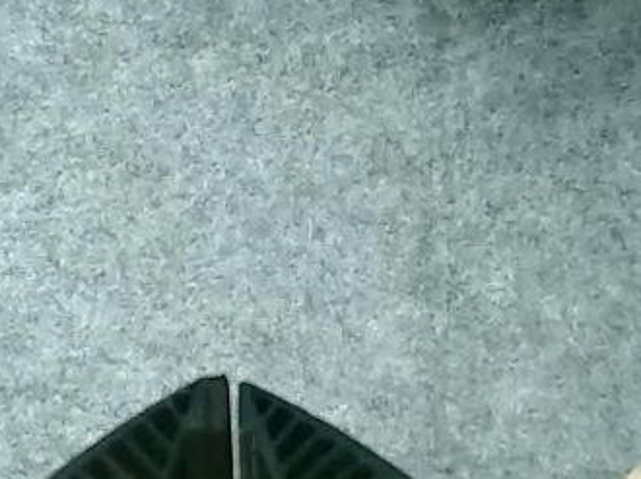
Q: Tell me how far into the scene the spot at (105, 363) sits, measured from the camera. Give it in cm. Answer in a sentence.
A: I'd say 25.2 cm.
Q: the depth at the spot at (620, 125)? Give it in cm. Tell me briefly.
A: 21.4 cm, roughly.
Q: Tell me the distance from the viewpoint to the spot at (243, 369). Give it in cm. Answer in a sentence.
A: It's 24.4 cm away.
